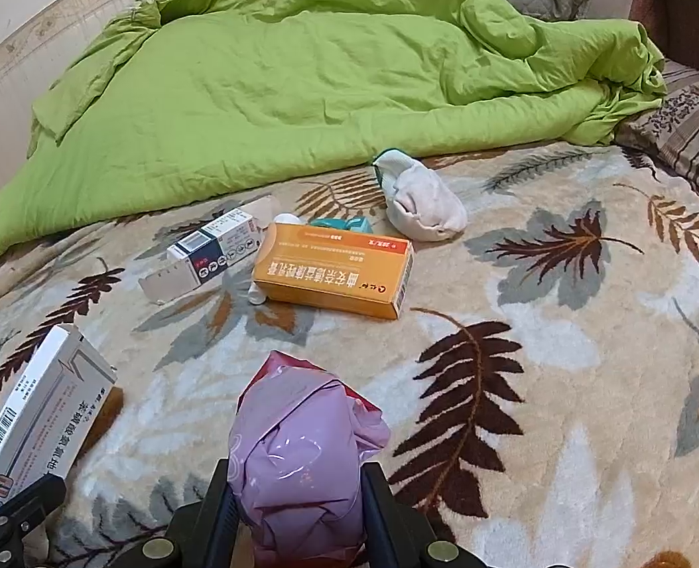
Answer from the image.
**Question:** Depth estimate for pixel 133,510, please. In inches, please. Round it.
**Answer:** 6 inches

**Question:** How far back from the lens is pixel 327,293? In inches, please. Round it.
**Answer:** 10 inches

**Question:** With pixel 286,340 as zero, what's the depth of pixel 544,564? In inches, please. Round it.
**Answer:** -6 inches

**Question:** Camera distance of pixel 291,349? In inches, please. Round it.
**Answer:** 10 inches

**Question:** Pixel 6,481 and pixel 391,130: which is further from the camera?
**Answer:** pixel 391,130

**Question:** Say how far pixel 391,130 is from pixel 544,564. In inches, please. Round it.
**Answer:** 19 inches

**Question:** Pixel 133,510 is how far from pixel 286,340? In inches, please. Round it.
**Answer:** 5 inches

